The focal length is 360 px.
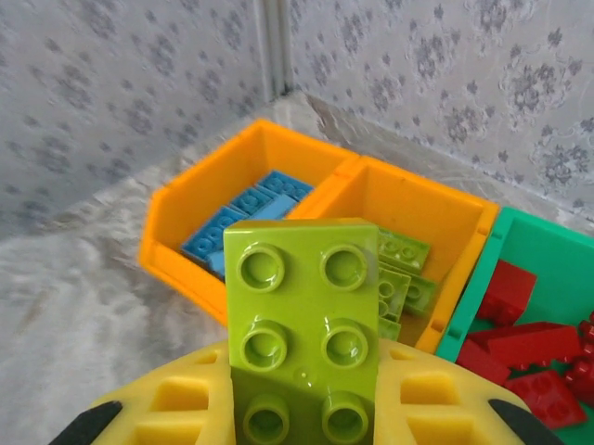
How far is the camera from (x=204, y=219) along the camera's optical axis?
352 mm

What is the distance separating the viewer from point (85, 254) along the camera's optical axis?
14.35 inches

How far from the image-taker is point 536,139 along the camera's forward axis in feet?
1.243

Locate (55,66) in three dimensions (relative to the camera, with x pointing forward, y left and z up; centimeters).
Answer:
(39.3, 26.6, 17.2)

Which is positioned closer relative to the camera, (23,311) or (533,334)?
(533,334)

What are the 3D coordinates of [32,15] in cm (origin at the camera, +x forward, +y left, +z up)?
(36.0, 26.6, 20.8)

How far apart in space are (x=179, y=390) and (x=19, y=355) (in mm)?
314

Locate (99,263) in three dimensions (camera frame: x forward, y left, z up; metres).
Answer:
(0.355, 0.196, -0.040)

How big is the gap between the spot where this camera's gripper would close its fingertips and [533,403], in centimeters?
21.6

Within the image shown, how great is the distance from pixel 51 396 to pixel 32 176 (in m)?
0.283

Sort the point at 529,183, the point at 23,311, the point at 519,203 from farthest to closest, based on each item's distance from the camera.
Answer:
the point at 529,183
the point at 519,203
the point at 23,311

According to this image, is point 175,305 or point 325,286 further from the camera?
point 175,305

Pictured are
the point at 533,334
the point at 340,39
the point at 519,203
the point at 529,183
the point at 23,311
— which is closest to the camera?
the point at 533,334

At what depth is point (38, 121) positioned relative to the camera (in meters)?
0.408

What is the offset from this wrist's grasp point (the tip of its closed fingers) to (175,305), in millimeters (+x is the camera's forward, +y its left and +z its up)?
(225, 109, -37)

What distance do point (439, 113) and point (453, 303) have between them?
30.4 centimetres

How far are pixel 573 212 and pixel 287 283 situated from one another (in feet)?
1.377

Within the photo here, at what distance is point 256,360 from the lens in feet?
0.244

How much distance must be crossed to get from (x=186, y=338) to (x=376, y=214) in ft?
0.662

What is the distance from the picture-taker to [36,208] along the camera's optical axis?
1.494 ft

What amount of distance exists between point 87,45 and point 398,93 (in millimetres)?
377

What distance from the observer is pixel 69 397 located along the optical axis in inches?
10.56

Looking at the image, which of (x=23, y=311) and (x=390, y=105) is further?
(x=390, y=105)

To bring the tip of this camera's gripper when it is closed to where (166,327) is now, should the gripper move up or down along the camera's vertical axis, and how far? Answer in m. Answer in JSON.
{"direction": "down", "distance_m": 0.053}

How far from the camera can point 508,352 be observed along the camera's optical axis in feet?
0.787

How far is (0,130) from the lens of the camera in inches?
15.27

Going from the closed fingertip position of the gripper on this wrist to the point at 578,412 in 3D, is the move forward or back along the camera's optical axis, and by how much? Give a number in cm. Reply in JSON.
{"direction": "forward", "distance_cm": 13.5}
